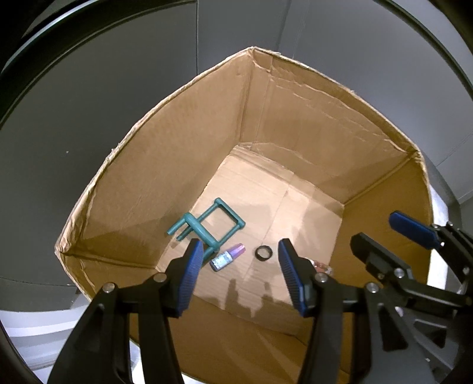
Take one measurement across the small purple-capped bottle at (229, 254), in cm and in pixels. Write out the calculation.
Real size ≈ 6.0 cm
Endpoints: (211, 268), (243, 245)
Size in pixels = sqrt((243 - 211)^2 + (268 - 245)^2) = 39 px
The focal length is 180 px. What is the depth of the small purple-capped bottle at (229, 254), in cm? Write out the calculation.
Distance = focal length * real size / size in pixels = 180 * 6.0 / 39 = 27.7 cm
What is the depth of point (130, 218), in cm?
14.1
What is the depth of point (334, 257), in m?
0.276
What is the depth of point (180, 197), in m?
0.231
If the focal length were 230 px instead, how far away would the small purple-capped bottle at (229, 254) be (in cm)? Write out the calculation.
Distance = focal length * real size / size in pixels = 230 * 6.0 / 39 = 35.4 cm
